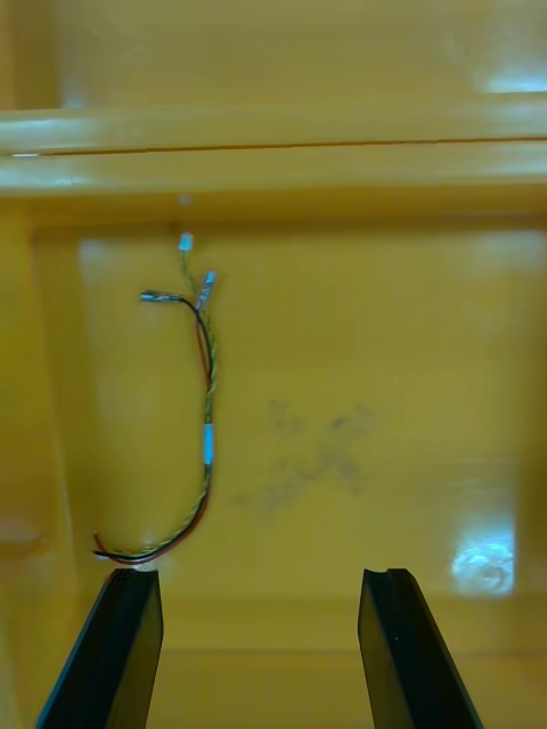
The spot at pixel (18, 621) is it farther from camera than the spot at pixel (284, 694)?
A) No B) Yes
A)
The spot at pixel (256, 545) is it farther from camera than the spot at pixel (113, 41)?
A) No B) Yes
B)
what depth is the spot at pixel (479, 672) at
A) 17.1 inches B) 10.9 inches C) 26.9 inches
B)
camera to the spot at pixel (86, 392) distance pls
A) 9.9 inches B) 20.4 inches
A)
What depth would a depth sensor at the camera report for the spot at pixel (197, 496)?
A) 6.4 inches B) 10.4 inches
B)
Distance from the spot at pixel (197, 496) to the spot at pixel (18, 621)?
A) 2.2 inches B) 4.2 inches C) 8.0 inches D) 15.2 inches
B)
